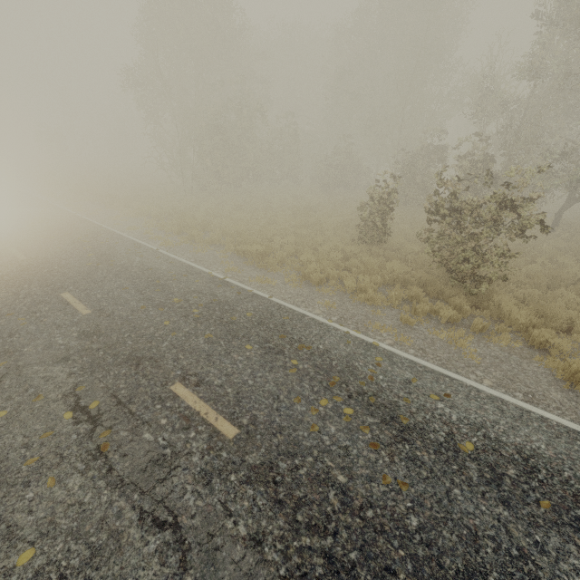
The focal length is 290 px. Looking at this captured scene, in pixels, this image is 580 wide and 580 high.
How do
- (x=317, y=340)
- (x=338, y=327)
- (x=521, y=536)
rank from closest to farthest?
(x=521, y=536), (x=317, y=340), (x=338, y=327)

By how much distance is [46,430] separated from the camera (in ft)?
13.5

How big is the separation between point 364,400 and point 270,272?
607cm

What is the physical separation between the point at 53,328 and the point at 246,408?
4821 mm

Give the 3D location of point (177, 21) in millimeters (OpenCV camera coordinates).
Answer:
(-8407, -20022, 21609)

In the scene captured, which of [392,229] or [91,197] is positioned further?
[91,197]

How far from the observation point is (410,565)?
2949 mm

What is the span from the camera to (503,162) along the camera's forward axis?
17.0 meters

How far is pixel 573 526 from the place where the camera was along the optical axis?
3.35 metres

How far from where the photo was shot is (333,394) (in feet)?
16.2

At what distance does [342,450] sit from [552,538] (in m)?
2.40

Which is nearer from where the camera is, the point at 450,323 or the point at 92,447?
the point at 92,447

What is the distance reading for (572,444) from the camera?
4375mm

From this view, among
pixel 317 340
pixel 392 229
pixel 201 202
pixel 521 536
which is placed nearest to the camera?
pixel 521 536

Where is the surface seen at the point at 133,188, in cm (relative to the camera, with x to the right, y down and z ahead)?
(-1183, -765, 2195)

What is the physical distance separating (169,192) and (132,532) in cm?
2178

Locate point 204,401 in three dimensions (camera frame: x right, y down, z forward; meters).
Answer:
(-1.38, 1.80, 4.66)

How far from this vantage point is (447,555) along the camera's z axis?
3.04m

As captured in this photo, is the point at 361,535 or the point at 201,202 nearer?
the point at 361,535

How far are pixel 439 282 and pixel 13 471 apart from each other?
35.6 feet

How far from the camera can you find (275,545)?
306cm

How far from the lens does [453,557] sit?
9.93 feet
